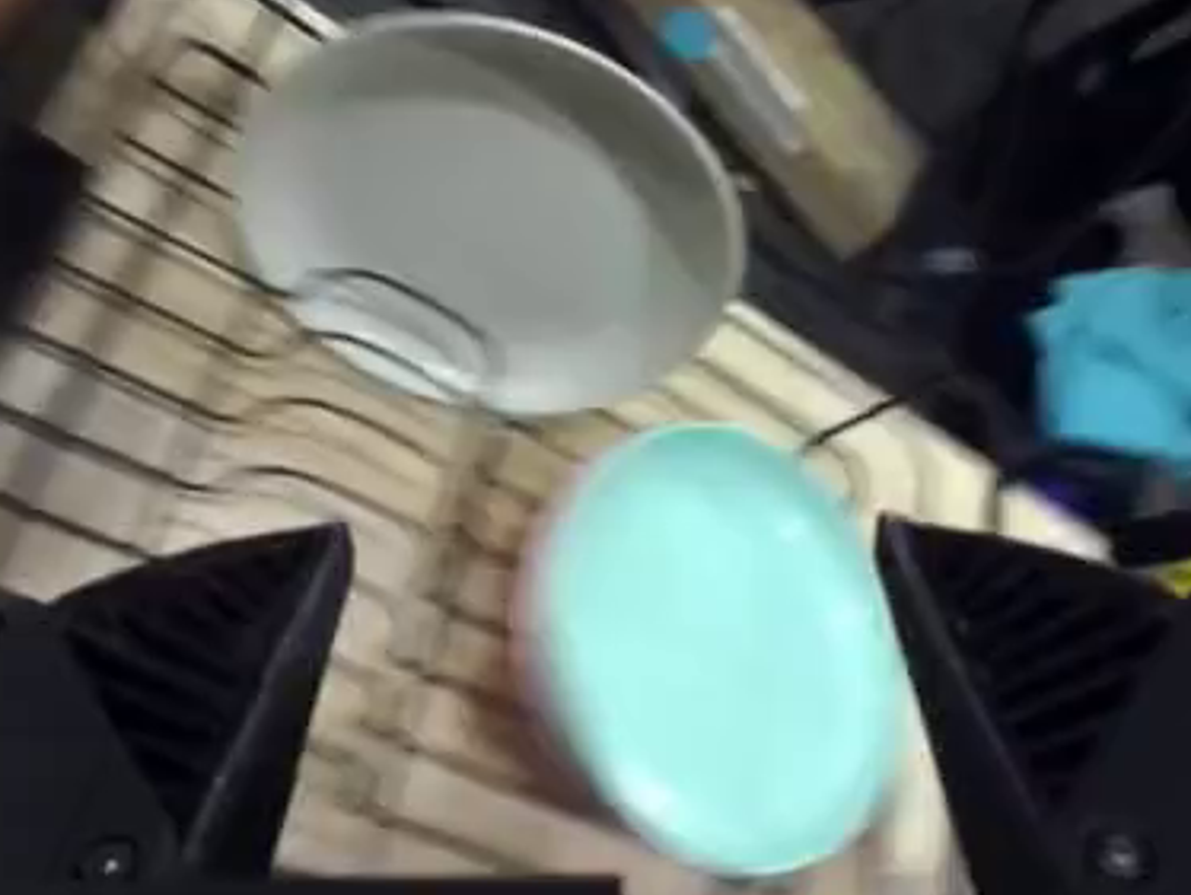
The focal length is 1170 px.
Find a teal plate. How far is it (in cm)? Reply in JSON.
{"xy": [711, 667], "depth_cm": 46.7}
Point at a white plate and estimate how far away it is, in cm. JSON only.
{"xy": [472, 167], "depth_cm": 42.2}
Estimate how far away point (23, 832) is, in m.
0.12
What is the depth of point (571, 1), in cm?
186.8
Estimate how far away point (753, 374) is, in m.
0.58
